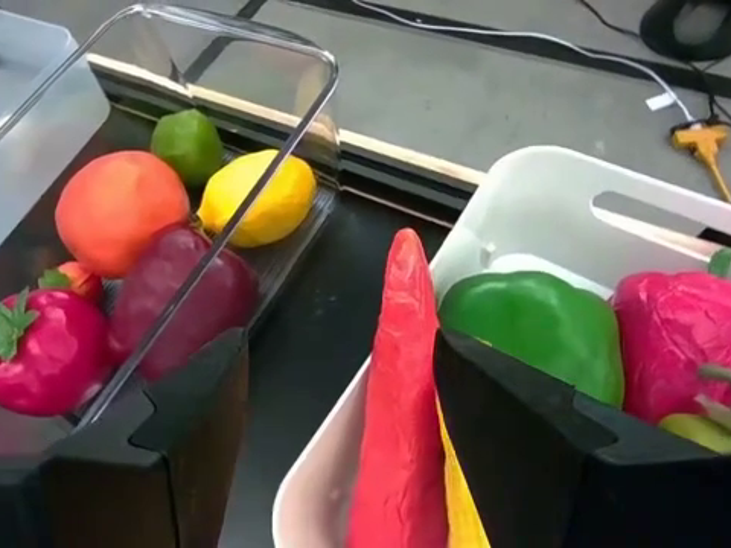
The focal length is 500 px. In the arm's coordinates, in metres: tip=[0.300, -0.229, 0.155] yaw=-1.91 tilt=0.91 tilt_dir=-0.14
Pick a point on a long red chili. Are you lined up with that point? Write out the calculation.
Long red chili: pixel (399, 398)
Going straight down, the gripper lands at: (389, 431)
Error right in the image ≈ 0.004 m
Error up in the image ≈ 0.009 m
Image right, in the arm's axes = (cos(yaw), sin(yaw)) = (cos(-1.91), sin(-1.91)) = (-0.333, -0.943)
Image up, in the arm's axes = (-sin(yaw), cos(yaw)) = (0.943, -0.333)
Move = error right × image right + error up × image up = 0.004 × (-0.333, -0.943) + 0.009 × (0.943, -0.333) = (0.007, -0.007) m
New position = tip + move = (0.300, -0.229) + (0.007, -0.007) = (0.307, -0.236) m
Length of the move = √(0.007² + (-0.007)²) = 0.010 m
Lined up (within 0.02 m)? 0.010 < 0.02, so yes
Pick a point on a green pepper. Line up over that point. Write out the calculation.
Green pepper: pixel (536, 329)
Going straight down, the gripper lands at: (389, 431)
Error right in the image ≈ 0.056 m
Error up in the image ≈ 0.034 m
Image right, in the arm's axes = (cos(yaw), sin(yaw)) = (cos(-1.91), sin(-1.91)) = (-0.333, -0.943)
Image up, in the arm's axes = (-sin(yaw), cos(yaw)) = (0.943, -0.333)
Move = error right × image right + error up × image up = 0.056 × (-0.333, -0.943) + 0.034 × (0.943, -0.333) = (0.013, -0.064) m
New position = tip + move = (0.300, -0.229) + (0.013, -0.064) = (0.313, -0.293) m
Length of the move = √(0.013² + (-0.064)²) = 0.065 m
Lined up to begin with (within 0.02 m)? 0.065 ≥ 0.02, so no
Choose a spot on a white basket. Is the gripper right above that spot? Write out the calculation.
White basket: pixel (517, 194)
Going straight down, the gripper lands at: (389, 431)
Error right in the image ≈ 0.064 m
Error up in the image ≈ 0.103 m
Image right, in the arm's axes = (cos(yaw), sin(yaw)) = (cos(-1.91), sin(-1.91)) = (-0.333, -0.943)
Image up, in the arm's axes = (-sin(yaw), cos(yaw)) = (0.943, -0.333)
Move = error right × image right + error up × image up = 0.064 × (-0.333, -0.943) + 0.103 × (0.943, -0.333) = (0.076, -0.095) m
New position = tip + move = (0.300, -0.229) + (0.076, -0.095) = (0.376, -0.324) m
Length of the move = √(0.076² + (-0.095)²) = 0.122 m
Lined up (within 0.02 m)? 0.122 ≥ 0.02, so no
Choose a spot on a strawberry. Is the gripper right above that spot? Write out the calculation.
Strawberry: pixel (34, 355)
Going straight down, the gripper lands at: (389, 431)
Error right in the image ≈ -0.169 m
Error up in the image ≈ 0.045 m
Image right, in the arm's axes = (cos(yaw), sin(yaw)) = (cos(-1.91), sin(-1.91)) = (-0.333, -0.943)
Image up, in the arm's axes = (-sin(yaw), cos(yaw)) = (0.943, -0.333)
Move = error right × image right + error up × image up = -0.169 × (-0.333, -0.943) + 0.045 × (0.943, -0.333) = (0.099, 0.144) m
New position = tip + move = (0.300, -0.229) + (0.099, 0.144) = (0.399, -0.085) m
Length of the move = √(0.099² + 0.144²) = 0.175 m
Lined up (within 0.02 m)? 0.175 ≥ 0.02, so no
